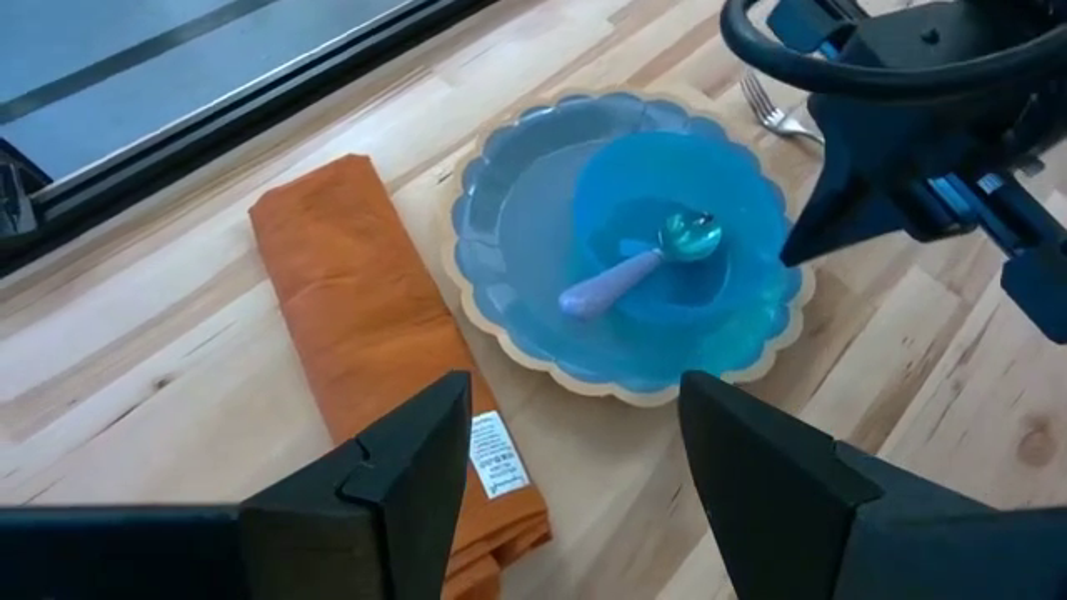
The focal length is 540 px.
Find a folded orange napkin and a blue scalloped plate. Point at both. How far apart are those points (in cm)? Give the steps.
Folded orange napkin: at (352, 317), depth ~ 28.0 cm
Blue scalloped plate: at (502, 200), depth ~ 34.8 cm
Difference in the image plane ~ 10.4 cm
Depth difference = 34.8 - 28.0 = 6.8 cm
Distance = sqrt(difference in the image plane**2 + depth difference**2) = sqrt(10.4**2 + 6.8**2) = 12.4 cm
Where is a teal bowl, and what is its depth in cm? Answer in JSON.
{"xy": [637, 177], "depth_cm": 35.4}
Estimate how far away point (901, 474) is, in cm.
6.6
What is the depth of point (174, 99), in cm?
160.5
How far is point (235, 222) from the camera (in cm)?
32.5
